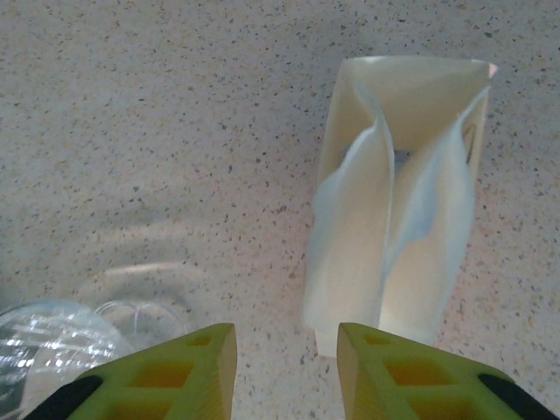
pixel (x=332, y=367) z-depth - 210 mm.
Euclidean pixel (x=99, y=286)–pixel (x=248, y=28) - 218 mm.
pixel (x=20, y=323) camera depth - 150 mm.
